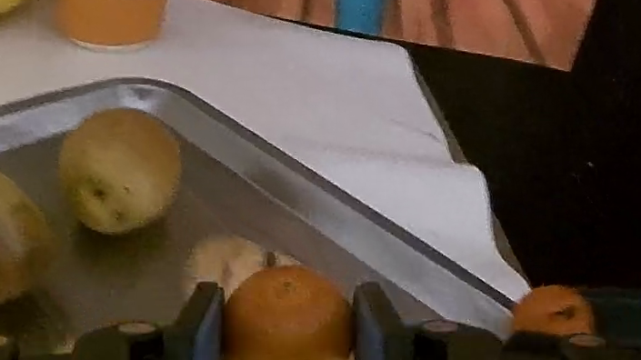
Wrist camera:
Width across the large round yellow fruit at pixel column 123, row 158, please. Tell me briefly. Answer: 53 millimetres
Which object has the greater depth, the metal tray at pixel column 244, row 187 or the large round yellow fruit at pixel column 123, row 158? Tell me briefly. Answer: The metal tray is the farther one.
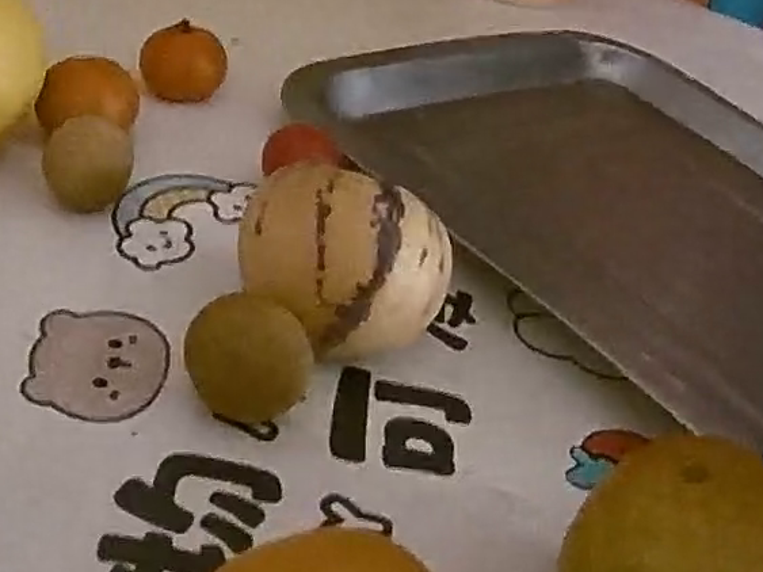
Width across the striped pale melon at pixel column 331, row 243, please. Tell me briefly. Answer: 49 millimetres
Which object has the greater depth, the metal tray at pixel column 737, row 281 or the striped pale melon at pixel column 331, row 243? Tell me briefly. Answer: The metal tray is the farther one.
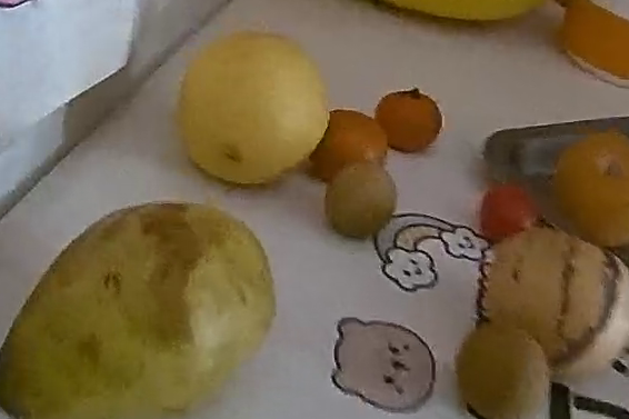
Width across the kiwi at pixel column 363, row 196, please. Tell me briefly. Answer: 28 millimetres
